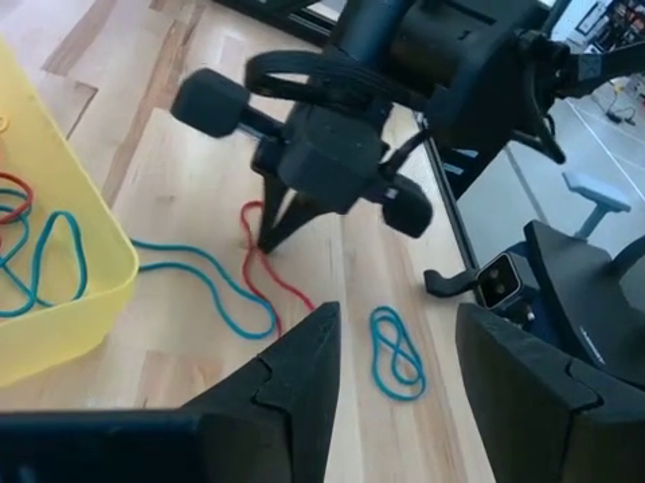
distance from camera to the spot at column 233, row 116	276 millimetres
depth to the spot at column 57, row 336	210 millimetres
line length the spot at column 57, row 336 to the spot at column 104, row 348	44 millimetres
shallower of the spot at column 104, row 348 and the spot at column 229, row 324	The spot at column 104, row 348
nearest pick (the spot at column 513, row 207, the spot at column 354, row 209)	The spot at column 354, row 209
depth of the spot at column 430, row 58	224 millimetres
the spot at column 430, row 58 distance from the spot at column 233, row 116	124 millimetres
